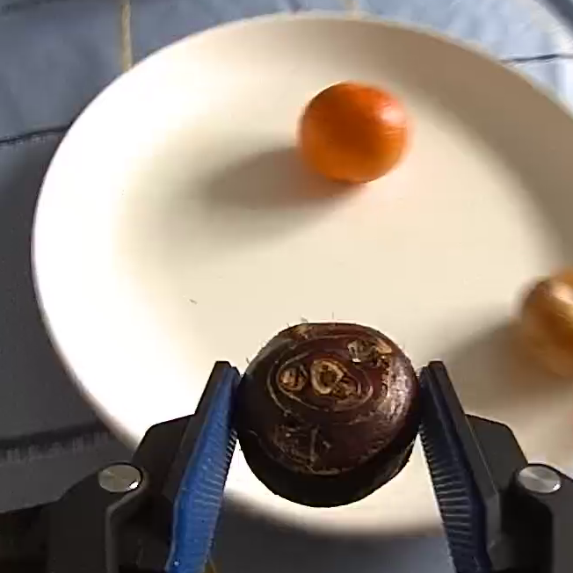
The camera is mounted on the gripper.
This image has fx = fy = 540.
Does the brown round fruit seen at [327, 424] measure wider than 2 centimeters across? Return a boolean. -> True
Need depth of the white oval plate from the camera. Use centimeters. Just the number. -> 22.2
